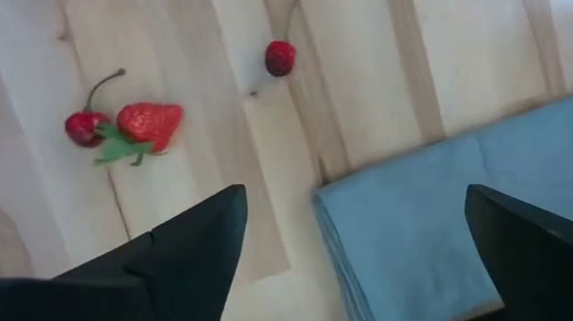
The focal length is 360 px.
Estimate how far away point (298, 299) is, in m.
0.252
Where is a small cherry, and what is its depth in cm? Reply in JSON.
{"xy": [82, 123], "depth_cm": 20.6}
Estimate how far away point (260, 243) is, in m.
0.245
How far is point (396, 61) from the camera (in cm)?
24.7
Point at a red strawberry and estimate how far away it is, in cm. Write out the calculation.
Pixel: (148, 119)
Edges: (136, 141), (156, 103)
Apparent span = √((156 - 136)² + (141 - 103)²) = 43 px
Real span ≈ 2.5 cm
Distance from the camera = focal length · real span / apparent span = 360 · 2.5 / 43 = 20.9 cm
